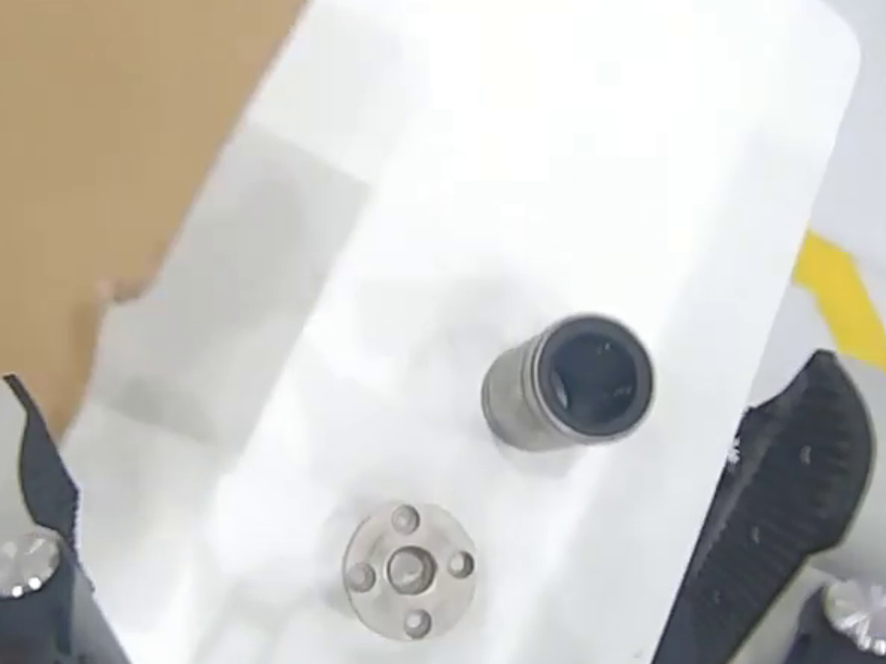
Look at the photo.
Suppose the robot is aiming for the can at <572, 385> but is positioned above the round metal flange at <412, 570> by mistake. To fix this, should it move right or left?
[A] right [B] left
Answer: [A] right
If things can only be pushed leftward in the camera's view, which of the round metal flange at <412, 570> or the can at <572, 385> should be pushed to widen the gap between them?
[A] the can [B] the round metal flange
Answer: [B] the round metal flange
